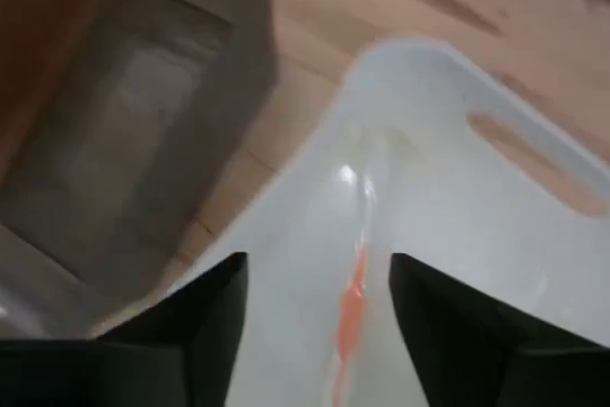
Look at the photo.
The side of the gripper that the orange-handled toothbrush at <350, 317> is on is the right.
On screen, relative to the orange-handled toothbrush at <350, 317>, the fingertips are higher.
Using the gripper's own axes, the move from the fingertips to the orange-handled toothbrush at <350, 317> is 0.9 inches right, 2.6 inches down and 2.5 inches forward.
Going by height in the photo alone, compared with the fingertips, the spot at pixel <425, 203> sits higher.
